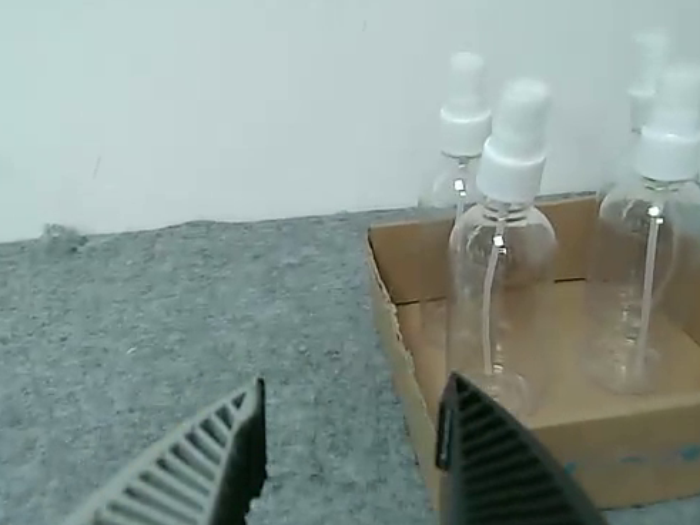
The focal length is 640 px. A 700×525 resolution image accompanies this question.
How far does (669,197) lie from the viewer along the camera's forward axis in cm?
29.2

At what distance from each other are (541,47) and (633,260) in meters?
0.20

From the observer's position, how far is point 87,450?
0.32 metres

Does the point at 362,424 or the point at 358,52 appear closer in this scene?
the point at 362,424

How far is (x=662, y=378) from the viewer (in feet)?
1.08

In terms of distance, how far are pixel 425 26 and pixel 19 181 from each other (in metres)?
0.33

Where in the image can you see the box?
[619, 454]

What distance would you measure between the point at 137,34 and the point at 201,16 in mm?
47

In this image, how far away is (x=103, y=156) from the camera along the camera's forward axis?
0.49 metres

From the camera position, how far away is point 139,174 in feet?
1.63

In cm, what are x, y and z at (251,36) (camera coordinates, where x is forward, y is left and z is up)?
(43.7, 6.6, 15.1)

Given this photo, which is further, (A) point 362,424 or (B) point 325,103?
(B) point 325,103

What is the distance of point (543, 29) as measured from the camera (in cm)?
43.1

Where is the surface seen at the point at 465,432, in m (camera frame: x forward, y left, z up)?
(0.106, -0.019, -0.028)

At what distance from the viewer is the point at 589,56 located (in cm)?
44.0

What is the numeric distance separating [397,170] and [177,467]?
413 millimetres

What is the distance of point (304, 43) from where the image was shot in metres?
0.44

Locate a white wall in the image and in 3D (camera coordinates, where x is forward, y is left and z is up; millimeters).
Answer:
(163, 69), at (450, 130, 134)
